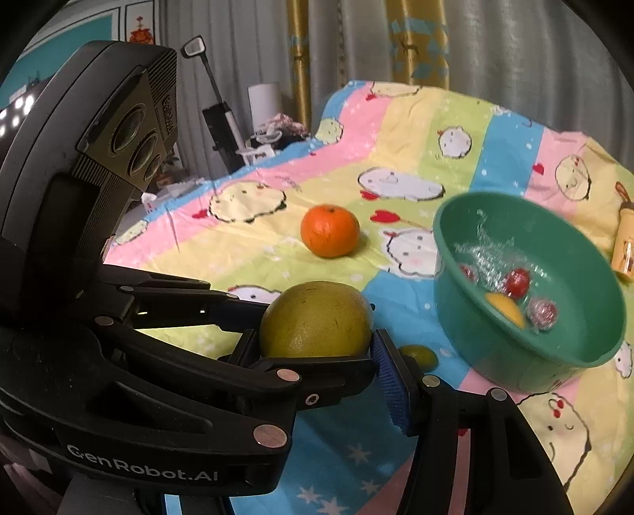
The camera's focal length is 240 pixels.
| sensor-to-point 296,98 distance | 101.4 cm |
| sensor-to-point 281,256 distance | 27.2 cm |
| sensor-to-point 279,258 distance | 26.8 cm |
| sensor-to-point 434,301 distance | 20.0 cm |
